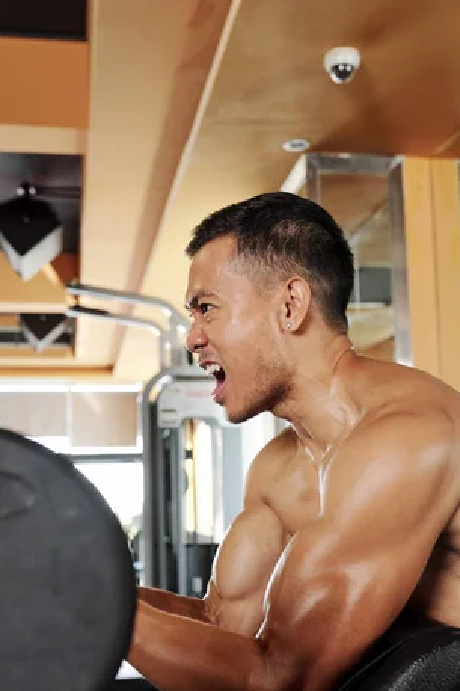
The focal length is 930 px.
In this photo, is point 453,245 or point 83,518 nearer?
point 83,518

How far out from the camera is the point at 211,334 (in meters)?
1.17

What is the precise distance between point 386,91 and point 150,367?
605cm

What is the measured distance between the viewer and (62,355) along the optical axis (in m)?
8.80

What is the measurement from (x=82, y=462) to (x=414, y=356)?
4.40 metres

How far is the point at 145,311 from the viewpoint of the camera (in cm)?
648

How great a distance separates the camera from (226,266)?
1194 mm

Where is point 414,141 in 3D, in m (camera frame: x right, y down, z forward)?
(0.65, -0.72, 3.29)

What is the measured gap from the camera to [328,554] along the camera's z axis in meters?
0.86

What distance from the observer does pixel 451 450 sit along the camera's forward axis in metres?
0.93

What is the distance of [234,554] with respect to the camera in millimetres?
1259

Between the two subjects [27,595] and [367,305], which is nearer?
[27,595]

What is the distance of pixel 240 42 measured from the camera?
2.58 metres

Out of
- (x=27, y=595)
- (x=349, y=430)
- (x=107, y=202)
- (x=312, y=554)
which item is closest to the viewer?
(x=27, y=595)

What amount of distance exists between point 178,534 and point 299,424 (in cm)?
383

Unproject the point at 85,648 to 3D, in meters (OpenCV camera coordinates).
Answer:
(-0.08, 0.17, 0.51)

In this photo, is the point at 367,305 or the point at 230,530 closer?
the point at 230,530

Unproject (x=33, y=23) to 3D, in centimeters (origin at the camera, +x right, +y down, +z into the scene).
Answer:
(-72, -118, 342)

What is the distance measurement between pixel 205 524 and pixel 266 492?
152 inches

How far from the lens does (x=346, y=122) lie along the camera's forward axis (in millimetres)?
3149

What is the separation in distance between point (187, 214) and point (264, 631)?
340 centimetres

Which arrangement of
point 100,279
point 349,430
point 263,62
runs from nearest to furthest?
point 349,430 → point 263,62 → point 100,279

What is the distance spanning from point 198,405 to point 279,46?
9.01 feet
